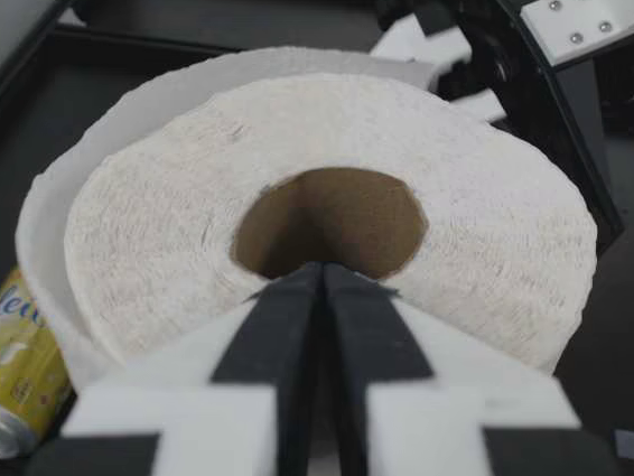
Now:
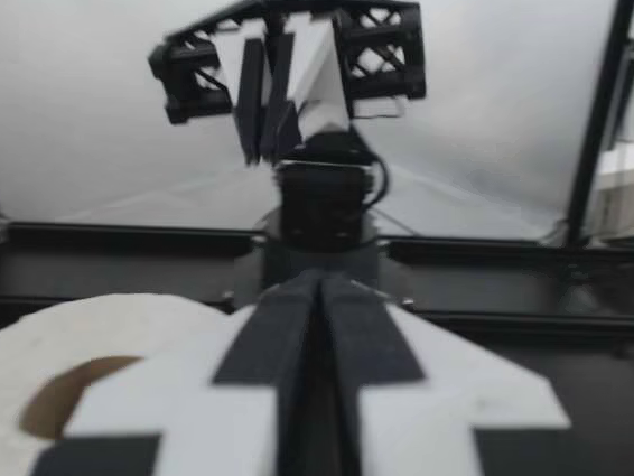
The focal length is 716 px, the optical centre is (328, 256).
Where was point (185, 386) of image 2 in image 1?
on the gripper
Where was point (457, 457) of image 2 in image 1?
on the gripper
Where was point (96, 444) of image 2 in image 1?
on the gripper
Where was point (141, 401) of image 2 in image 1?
on the gripper
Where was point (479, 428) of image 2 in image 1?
on the gripper
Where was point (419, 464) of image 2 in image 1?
on the gripper
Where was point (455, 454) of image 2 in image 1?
on the gripper
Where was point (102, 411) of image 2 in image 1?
on the gripper
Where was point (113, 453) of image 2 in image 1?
on the gripper
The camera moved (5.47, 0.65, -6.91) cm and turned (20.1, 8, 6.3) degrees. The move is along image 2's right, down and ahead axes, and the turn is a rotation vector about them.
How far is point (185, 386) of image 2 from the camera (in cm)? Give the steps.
Same point in image 1: it moves with the camera, so can't triangulate
Depth by eye ~ 7.0 cm
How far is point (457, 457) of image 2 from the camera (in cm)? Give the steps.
Same point in image 1: it moves with the camera, so can't triangulate
Depth by eye ~ 6.0 cm
